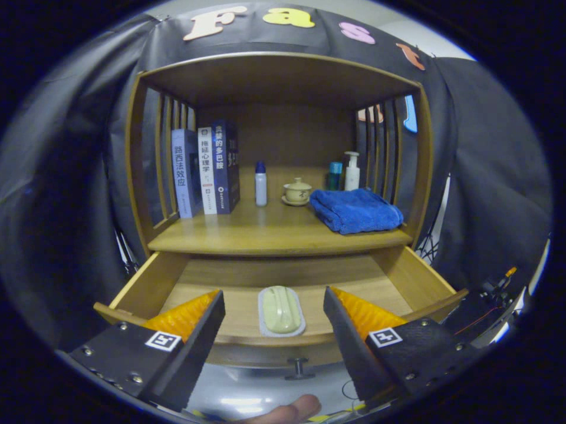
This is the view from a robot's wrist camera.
point <132, 288> depth (from camera)	0.21 m
the open drawer at <152, 289> depth (from camera)	0.27 m
point <207, 251> depth (from camera)	0.31 m
